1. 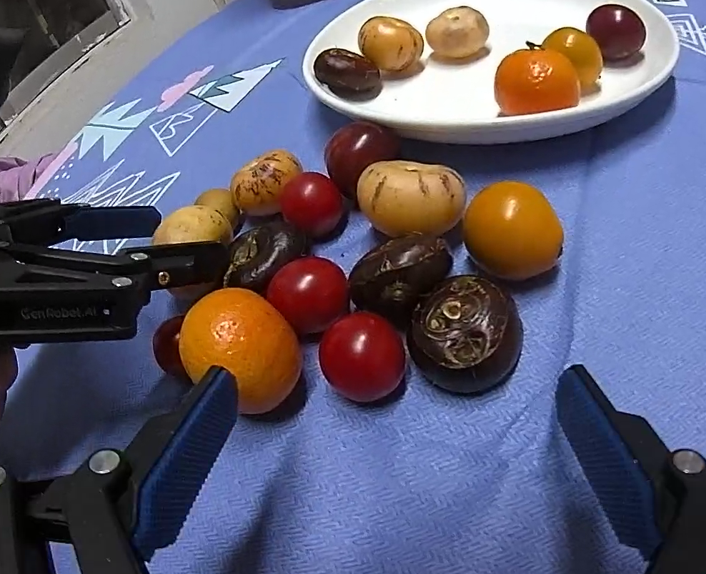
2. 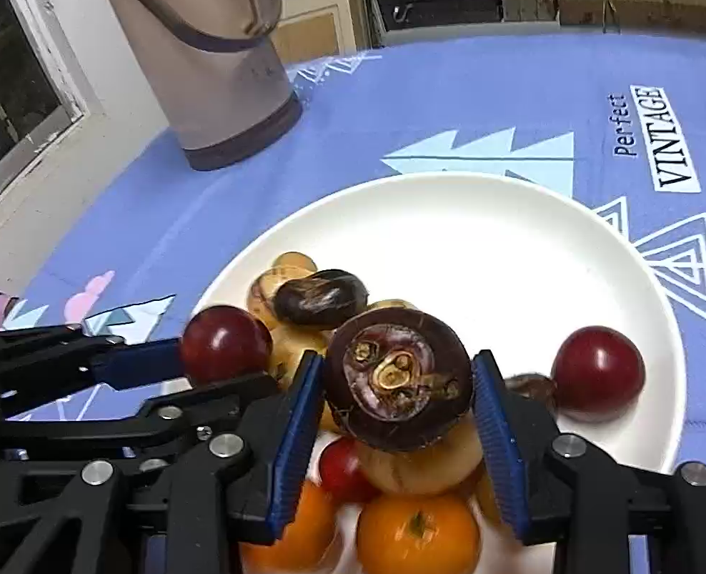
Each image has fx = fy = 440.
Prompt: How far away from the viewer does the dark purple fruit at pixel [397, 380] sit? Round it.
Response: About 0.11 metres from the camera.

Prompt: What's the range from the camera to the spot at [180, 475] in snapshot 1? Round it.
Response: Estimated at 0.08 metres.

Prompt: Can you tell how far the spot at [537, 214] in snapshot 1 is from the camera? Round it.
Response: Depth: 0.15 metres.

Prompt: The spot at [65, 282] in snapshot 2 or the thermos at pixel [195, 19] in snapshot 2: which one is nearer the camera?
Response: The thermos at pixel [195, 19] in snapshot 2, I think.

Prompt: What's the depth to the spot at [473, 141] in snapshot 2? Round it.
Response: I'd estimate 0.35 metres.

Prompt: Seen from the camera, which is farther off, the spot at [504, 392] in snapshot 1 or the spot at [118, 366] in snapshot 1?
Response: It would be the spot at [118, 366] in snapshot 1.

